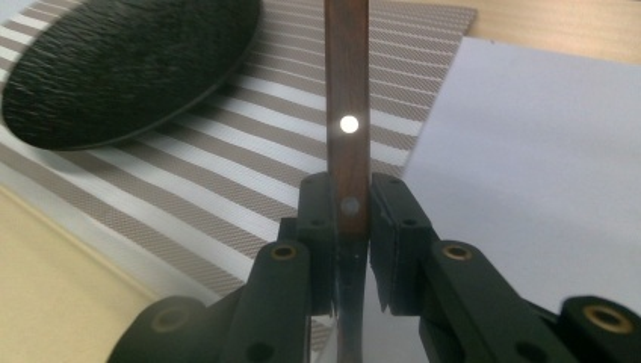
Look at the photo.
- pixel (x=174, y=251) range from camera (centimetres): 17.4
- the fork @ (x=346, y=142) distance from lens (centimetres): 8.8
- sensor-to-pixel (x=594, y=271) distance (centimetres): 13.7
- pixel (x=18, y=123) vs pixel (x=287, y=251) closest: pixel (x=287, y=251)
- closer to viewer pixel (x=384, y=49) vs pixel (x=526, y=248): pixel (x=526, y=248)
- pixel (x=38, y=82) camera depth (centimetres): 25.3
